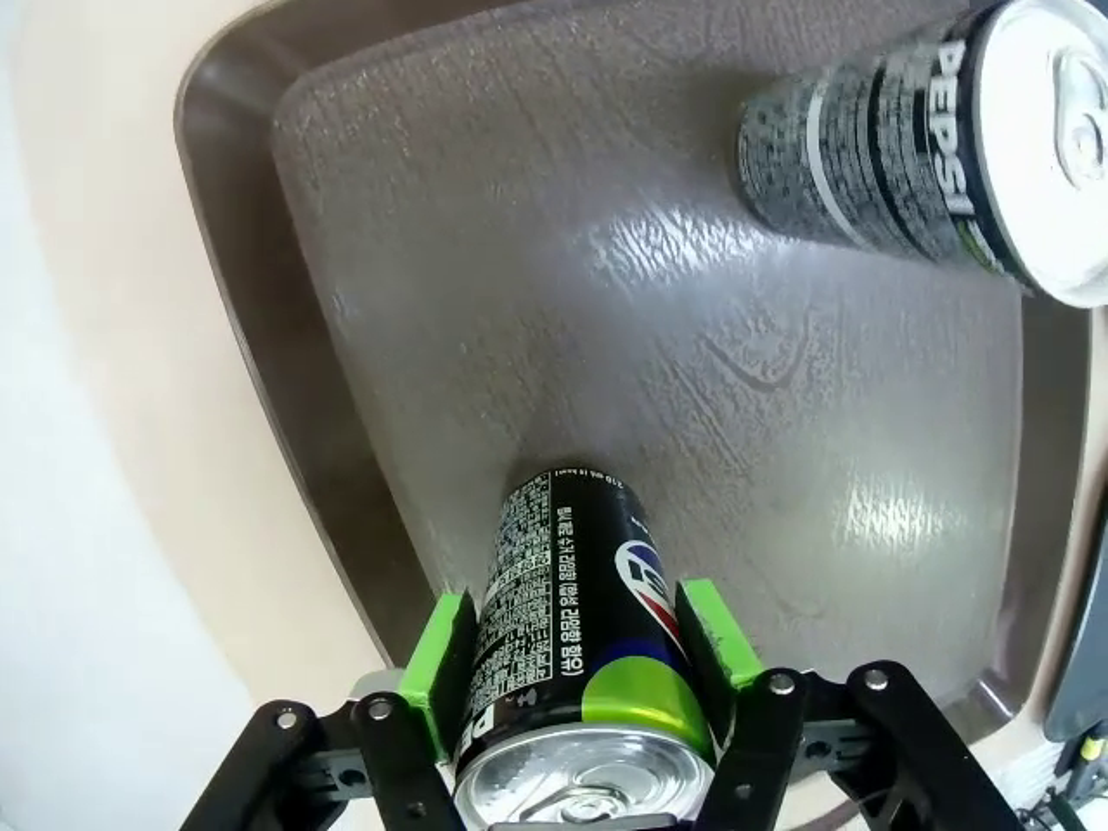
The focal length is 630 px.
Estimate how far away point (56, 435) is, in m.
0.199
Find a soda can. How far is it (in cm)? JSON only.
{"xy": [586, 727], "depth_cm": 9.6}
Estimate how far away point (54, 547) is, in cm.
21.8
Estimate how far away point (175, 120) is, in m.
0.141
